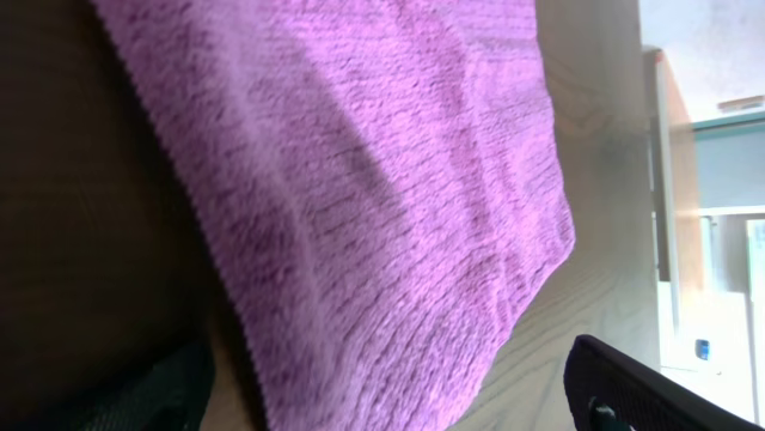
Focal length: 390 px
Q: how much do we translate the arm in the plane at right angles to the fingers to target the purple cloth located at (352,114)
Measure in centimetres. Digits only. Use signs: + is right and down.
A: -1, -4
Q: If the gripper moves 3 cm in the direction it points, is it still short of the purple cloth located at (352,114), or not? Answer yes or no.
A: yes
